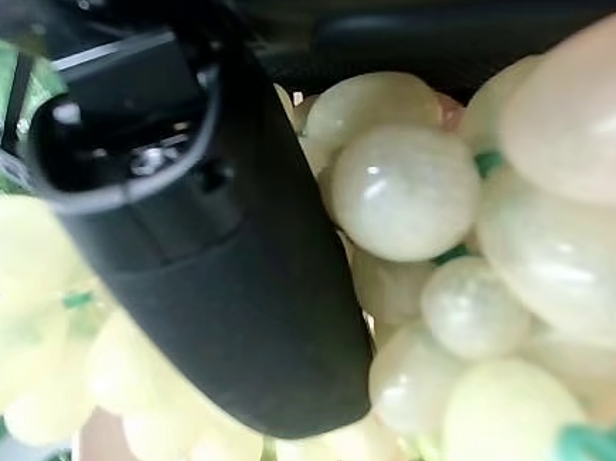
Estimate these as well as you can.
- Pixel (82, 292) or pixel (537, 355): which one is nearer the camera? Answer in JSON.
- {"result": "pixel (537, 355)"}
- please estimate depth for pixel (26, 433)
Report lengths in mm. Answer in JSON.
- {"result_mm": 106}
- Pixel (142, 407) or pixel (526, 62): which one is nearer the camera? Answer in JSON.
- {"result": "pixel (526, 62)"}
- Which is the more distant of pixel (296, 321) and pixel (24, 253)? Answer in JSON.
- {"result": "pixel (24, 253)"}
- Could you tell me how far apart pixel (82, 292) and pixel (537, 355) really are? Report lengths in mm. Answer in JSON.
- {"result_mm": 94}
- If you measured straight from pixel (24, 253) to pixel (142, 407) with a ruler, what would you get? Report lengths in mm. Answer in JSON.
- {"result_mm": 42}
- Measure how far pixel (526, 62) and pixel (26, 433) are from each other. Report lengths in mm. Answer in JSON.
- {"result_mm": 130}
